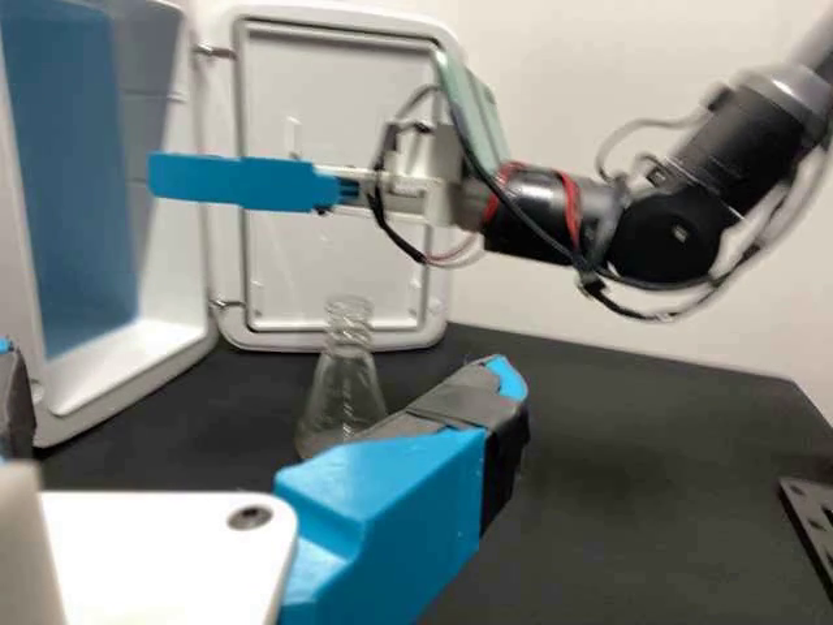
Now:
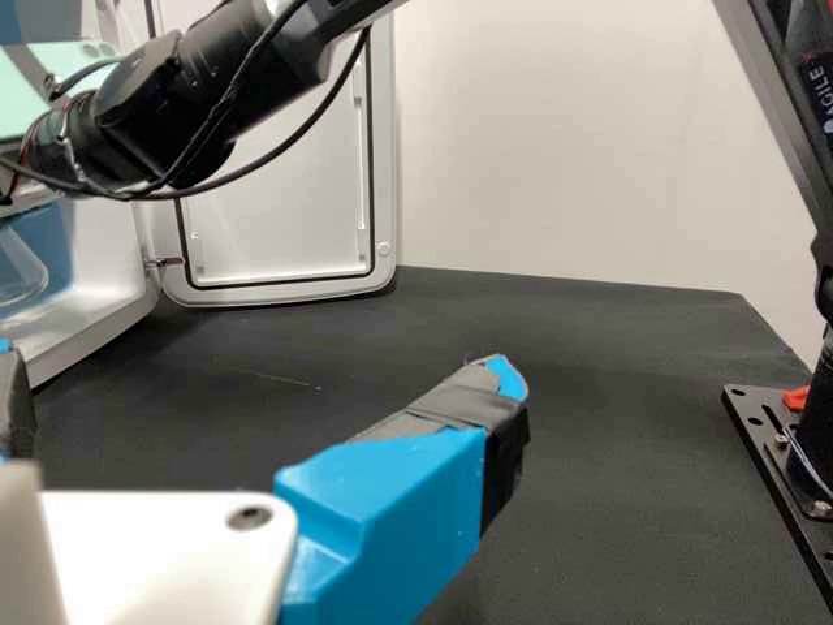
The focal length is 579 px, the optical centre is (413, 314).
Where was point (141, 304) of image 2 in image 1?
[201, 344]
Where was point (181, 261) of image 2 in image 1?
[242, 304]
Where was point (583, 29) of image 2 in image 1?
[646, 111]
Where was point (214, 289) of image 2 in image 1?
[269, 334]
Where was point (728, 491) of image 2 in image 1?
[786, 597]
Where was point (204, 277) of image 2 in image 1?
[262, 322]
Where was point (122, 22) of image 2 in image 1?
[214, 83]
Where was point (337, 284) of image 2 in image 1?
[387, 337]
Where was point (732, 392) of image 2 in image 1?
[790, 490]
